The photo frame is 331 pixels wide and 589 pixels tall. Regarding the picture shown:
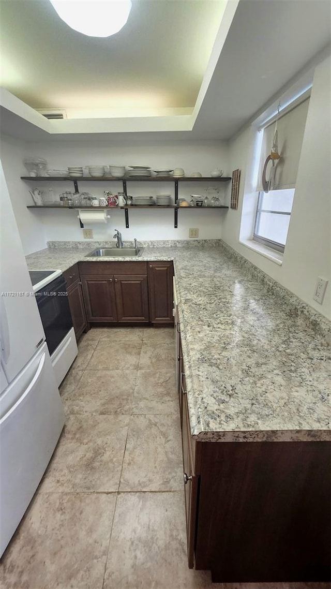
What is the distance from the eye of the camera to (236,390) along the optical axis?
0.73 meters

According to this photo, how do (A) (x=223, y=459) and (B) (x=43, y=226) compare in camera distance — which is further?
(B) (x=43, y=226)

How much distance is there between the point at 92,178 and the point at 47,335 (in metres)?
1.82

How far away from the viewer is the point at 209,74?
1.35 meters

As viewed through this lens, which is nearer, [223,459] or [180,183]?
[223,459]

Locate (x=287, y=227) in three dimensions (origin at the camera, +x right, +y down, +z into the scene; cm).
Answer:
(86, -47, 161)

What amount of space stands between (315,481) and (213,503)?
328 millimetres

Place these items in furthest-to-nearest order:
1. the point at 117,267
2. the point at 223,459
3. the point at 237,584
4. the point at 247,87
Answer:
the point at 117,267 → the point at 247,87 → the point at 237,584 → the point at 223,459

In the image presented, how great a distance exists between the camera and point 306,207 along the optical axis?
1.17 m

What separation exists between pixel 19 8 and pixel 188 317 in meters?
1.81

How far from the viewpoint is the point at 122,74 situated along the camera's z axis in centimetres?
173

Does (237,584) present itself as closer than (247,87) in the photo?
Yes

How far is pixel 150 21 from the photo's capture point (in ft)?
4.08

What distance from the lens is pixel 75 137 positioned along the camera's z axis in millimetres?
2412

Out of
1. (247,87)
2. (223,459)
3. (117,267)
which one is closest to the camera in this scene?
(223,459)

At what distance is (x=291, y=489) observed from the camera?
0.73 metres

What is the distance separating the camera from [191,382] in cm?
78

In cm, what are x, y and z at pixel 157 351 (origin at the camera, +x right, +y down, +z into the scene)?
(-8, 59, 238)

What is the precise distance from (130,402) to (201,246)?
6.66ft

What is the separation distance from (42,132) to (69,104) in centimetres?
41

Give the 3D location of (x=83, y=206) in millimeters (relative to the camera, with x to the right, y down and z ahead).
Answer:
(-961, -1028, 2654)

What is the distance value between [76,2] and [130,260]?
5.64 feet

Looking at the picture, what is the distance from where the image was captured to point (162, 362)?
221 centimetres
